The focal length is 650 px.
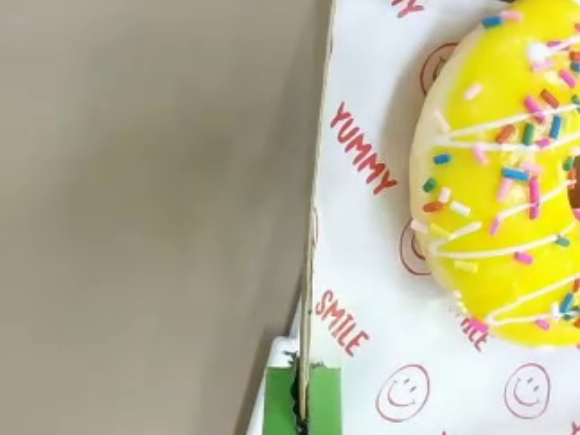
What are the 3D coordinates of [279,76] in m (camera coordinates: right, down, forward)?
(-0.007, -0.095, 0.430)

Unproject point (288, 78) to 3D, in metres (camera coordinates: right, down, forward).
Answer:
(-0.001, -0.094, 0.433)

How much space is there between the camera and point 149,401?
0.430 meters

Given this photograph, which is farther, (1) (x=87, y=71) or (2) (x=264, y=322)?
(2) (x=264, y=322)

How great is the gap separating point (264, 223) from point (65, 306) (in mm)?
145

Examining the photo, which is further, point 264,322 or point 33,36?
point 264,322

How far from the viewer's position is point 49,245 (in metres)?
0.389

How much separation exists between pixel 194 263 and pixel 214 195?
0.155ft

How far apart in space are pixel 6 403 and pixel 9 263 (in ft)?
0.315

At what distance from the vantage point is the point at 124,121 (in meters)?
0.395

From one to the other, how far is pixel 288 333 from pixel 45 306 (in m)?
0.172

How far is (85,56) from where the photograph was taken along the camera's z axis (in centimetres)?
37.9

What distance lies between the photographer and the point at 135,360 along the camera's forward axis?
421 millimetres

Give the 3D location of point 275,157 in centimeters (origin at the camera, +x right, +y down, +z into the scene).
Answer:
(-1.0, -4.1, 43.9)

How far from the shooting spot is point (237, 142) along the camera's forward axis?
0.427 metres

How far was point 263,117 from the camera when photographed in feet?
1.413

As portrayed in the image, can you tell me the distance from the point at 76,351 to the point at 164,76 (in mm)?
187

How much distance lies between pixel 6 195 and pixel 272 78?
18.9 centimetres

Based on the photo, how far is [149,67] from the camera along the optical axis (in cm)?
39.6

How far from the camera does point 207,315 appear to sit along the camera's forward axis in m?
0.437
